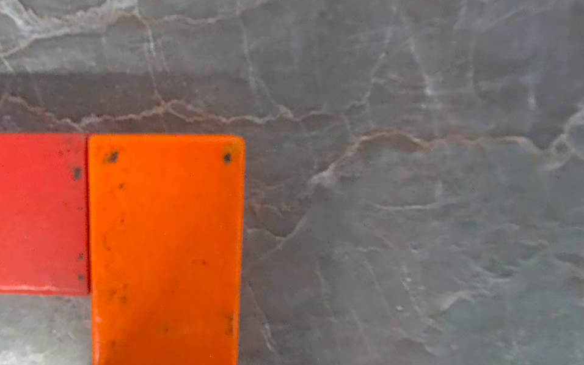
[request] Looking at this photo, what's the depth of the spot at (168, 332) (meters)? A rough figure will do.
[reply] 0.08 m
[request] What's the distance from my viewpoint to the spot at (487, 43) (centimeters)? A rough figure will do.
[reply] 10 cm
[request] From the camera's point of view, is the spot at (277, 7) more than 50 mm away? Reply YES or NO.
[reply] YES
